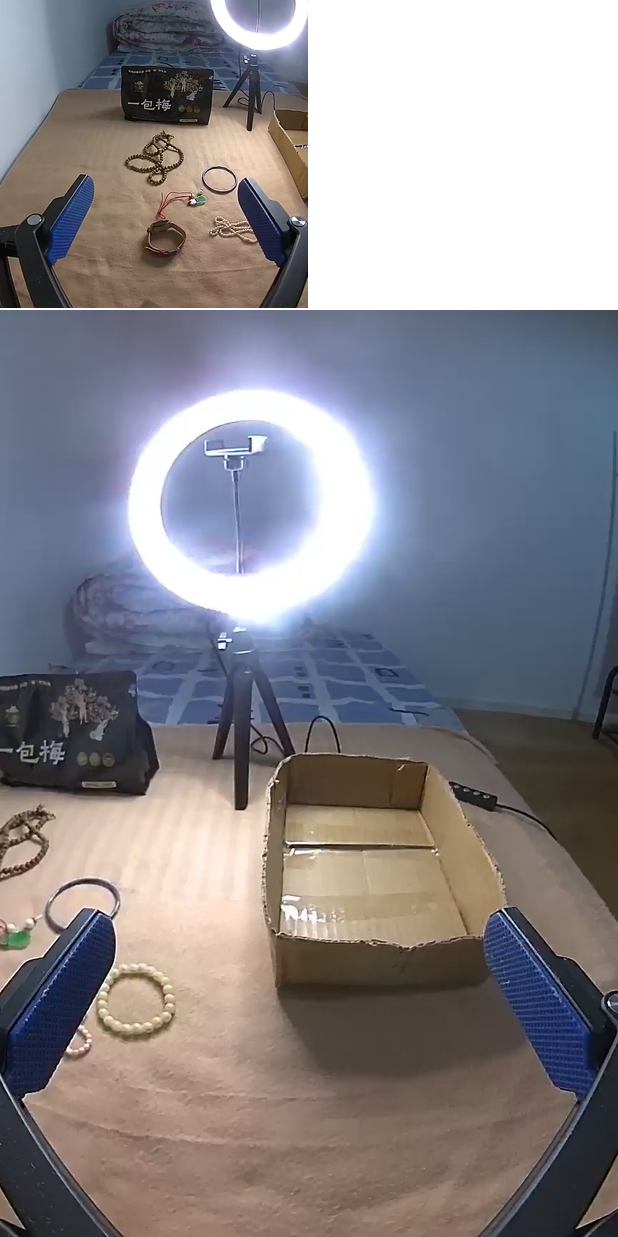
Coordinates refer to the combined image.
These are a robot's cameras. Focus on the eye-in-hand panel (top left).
**Question:** For my lab report, what is the width of the black printed bag seen at 166,95 (meters)? Tell me briefly.
**Answer:** Close to 0.143 metres.

**Question:** Calculate the distance from the tan blanket seen at 96,261 to the tripod seen at 253,80. I need it in meters. Answer in a sentence.
**Answer:** I get 0.540 metres.

**Question:** Find the real distance, not the image one, between the black printed bag seen at 166,95 and the folded quilt seen at 166,27. I need it in meters. Tell me briefly.
**Answer:** 0.802 metres

